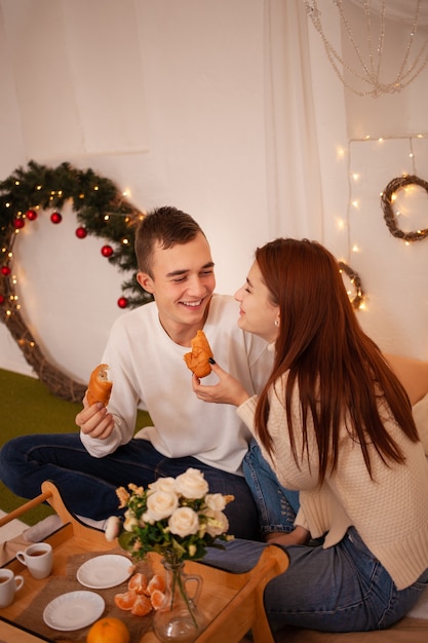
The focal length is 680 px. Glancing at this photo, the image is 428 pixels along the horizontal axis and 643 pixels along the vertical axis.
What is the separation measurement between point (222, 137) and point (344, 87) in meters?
0.91

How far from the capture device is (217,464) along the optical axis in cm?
266

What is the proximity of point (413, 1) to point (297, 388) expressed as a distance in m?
1.66

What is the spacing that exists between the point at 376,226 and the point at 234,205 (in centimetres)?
96

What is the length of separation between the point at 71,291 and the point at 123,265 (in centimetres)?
84

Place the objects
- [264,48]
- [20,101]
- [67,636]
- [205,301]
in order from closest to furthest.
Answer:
[67,636]
[205,301]
[264,48]
[20,101]

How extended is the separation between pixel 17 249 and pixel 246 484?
344 cm

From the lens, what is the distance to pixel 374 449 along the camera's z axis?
6.23 ft

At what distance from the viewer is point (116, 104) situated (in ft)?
14.9

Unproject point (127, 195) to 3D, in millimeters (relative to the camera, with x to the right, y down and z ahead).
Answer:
(-571, -832, 4484)

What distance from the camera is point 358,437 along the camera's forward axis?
188 cm

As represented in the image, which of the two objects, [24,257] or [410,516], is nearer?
[410,516]

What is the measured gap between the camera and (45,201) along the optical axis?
4.75 metres

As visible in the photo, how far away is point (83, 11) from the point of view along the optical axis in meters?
4.46

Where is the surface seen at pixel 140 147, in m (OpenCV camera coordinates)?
(-0.49, -1.15, 4.47)

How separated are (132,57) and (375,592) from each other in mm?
3571

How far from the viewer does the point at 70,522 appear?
86.1 inches

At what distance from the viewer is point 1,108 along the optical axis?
17.0ft

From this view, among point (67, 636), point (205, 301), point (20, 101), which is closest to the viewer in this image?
point (67, 636)

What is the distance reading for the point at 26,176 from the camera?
481cm

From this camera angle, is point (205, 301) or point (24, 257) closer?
point (205, 301)

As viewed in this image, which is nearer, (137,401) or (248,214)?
(137,401)

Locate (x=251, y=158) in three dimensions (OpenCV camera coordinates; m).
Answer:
(0.21, -0.91, 3.78)
